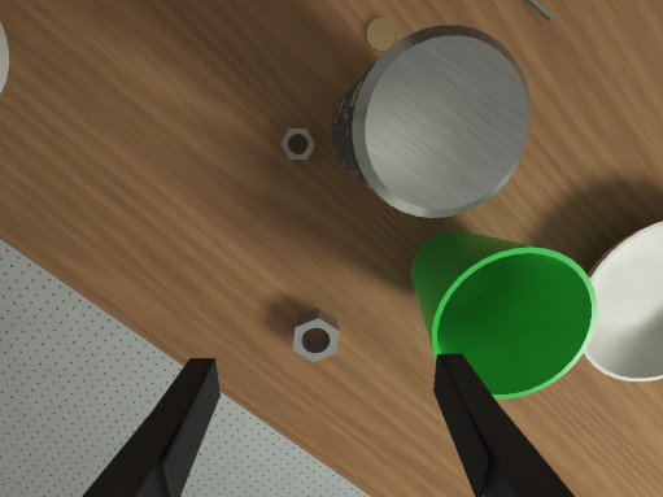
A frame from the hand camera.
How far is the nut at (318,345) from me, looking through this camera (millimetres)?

281

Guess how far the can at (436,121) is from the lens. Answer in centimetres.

12.8

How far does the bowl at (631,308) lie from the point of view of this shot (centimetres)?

29.4

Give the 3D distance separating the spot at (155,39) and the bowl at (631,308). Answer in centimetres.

39.4

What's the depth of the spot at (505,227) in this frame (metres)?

0.271

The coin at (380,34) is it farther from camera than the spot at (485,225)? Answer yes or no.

no

